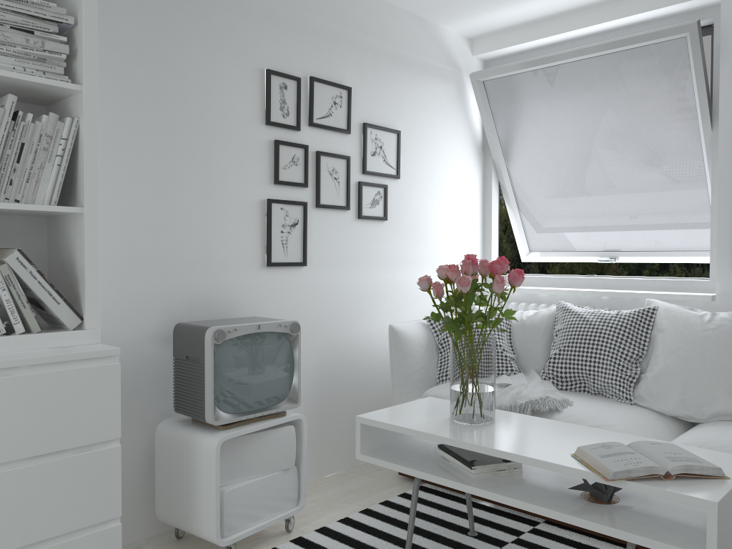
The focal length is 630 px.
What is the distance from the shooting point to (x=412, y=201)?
3630 mm

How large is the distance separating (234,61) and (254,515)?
1860mm

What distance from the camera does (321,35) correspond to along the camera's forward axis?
309 cm

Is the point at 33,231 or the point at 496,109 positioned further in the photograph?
the point at 496,109

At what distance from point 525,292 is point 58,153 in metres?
2.64

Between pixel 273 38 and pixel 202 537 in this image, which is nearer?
pixel 202 537

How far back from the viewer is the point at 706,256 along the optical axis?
3598mm

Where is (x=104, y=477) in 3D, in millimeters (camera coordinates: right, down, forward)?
(-782, 609, 1898)

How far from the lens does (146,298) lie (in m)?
2.46

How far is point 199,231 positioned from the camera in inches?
103

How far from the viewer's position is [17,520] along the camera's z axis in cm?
172

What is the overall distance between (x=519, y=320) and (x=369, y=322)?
793 millimetres

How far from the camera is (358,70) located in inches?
129

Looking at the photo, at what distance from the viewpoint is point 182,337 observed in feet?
7.68

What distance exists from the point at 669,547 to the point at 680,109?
2464 mm

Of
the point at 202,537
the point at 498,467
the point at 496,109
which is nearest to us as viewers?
the point at 498,467

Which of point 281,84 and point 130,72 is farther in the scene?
point 281,84

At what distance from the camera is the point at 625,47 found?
3.28 meters

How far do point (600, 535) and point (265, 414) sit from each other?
138 centimetres

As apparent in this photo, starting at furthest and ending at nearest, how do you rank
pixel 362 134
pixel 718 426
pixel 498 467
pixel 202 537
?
1. pixel 362 134
2. pixel 718 426
3. pixel 202 537
4. pixel 498 467

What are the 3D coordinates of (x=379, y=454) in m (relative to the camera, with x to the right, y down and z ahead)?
(0.05, 0.66, 2.32)

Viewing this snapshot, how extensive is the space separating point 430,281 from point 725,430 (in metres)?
1.25

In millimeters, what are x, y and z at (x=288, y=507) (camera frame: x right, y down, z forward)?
(-306, 922, 2504)
